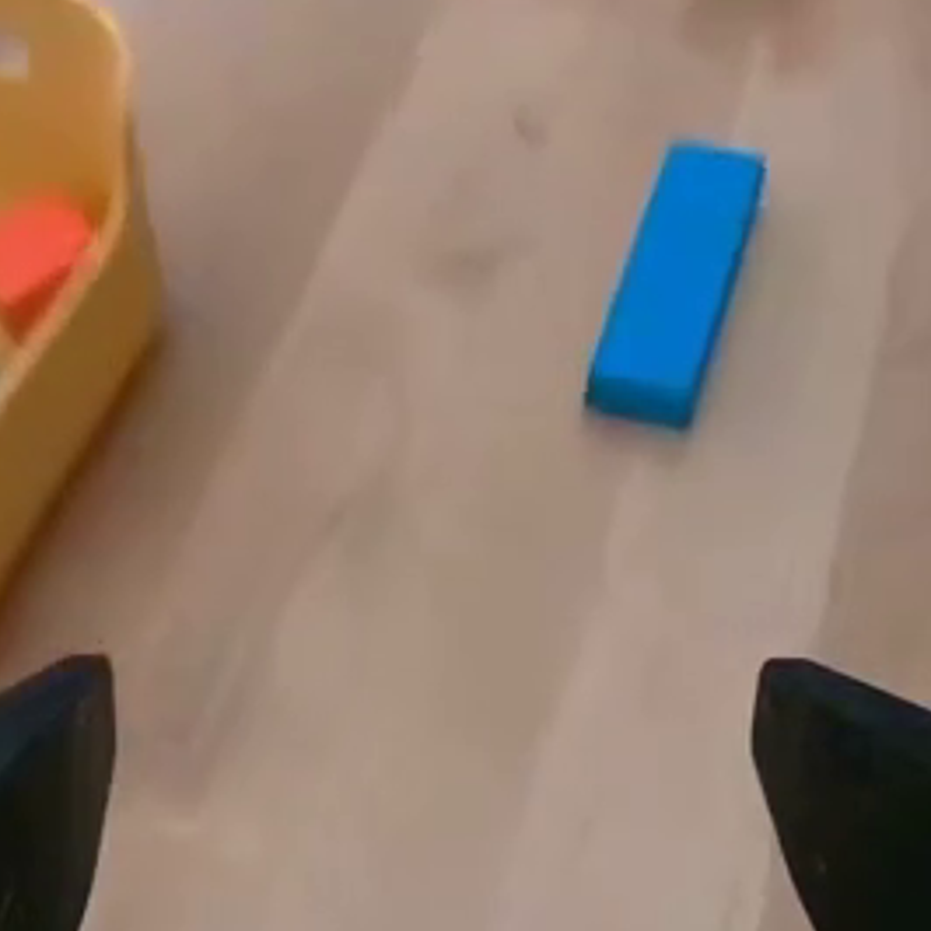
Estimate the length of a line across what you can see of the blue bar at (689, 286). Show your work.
True size: about 2.6 cm
Edges: (623, 266), (730, 299)
Apparent size = sqrt((730 - 623)^2 + (299 - 266)^2) = 112 px
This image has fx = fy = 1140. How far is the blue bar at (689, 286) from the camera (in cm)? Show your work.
Distance = focal length * true size / apparent size = 1140 * 2.6 / 112 = 26.5 cm
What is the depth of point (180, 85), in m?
0.349
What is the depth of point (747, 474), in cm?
25.4
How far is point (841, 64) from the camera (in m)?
0.309
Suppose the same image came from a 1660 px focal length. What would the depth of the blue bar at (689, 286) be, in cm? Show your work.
Distance = focal length * true size / apparent size = 1660 * 2.6 / 112 = 38.5 cm
